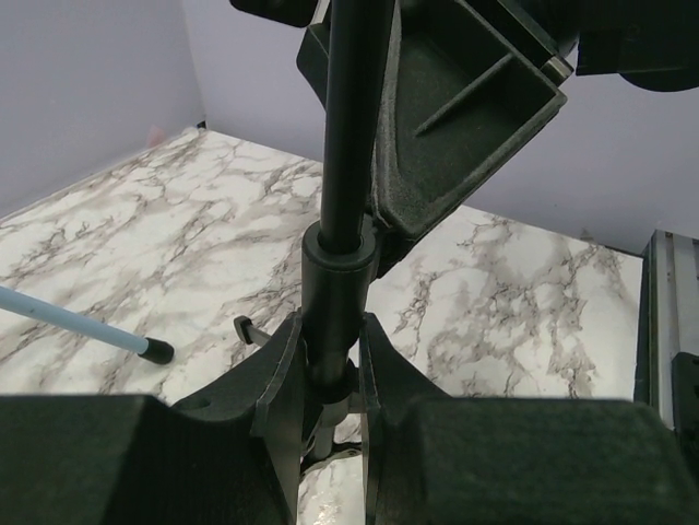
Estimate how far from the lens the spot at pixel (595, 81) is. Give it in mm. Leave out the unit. 472
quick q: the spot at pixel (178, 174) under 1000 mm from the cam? Yes.
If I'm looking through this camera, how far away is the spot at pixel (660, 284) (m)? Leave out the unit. 0.474
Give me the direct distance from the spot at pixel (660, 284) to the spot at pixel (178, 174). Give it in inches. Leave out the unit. 25.2
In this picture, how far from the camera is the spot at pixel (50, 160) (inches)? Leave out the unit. 22.6
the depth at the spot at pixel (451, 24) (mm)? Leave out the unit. 145
